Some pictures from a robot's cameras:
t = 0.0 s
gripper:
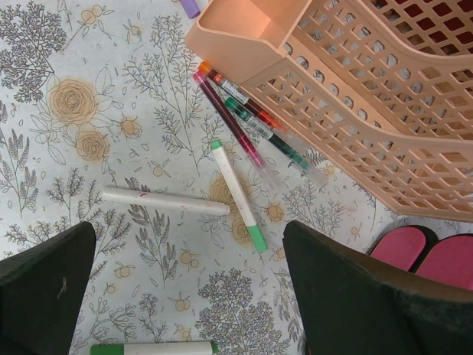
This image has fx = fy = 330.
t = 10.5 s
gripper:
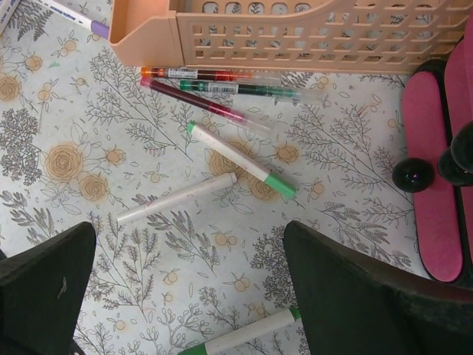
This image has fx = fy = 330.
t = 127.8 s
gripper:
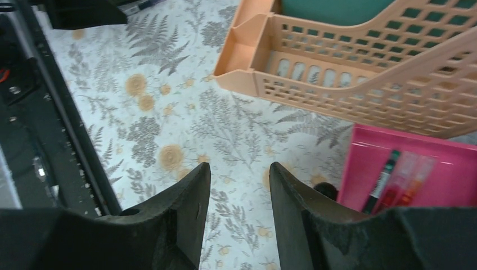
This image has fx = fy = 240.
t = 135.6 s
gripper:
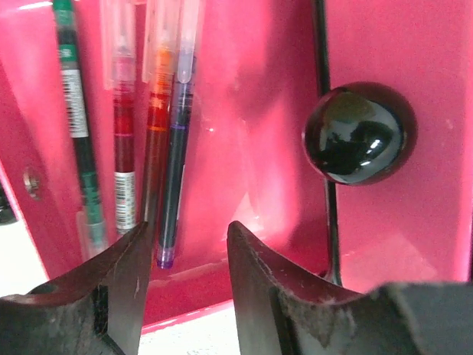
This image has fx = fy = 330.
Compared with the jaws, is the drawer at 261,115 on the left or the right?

Right.

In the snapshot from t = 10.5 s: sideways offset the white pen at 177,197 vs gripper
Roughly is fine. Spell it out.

Twelve millimetres left.

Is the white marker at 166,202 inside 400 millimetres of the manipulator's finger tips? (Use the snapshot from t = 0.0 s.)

Yes.

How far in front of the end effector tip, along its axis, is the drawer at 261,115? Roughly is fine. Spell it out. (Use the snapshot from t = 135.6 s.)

Fifty-eight millimetres.

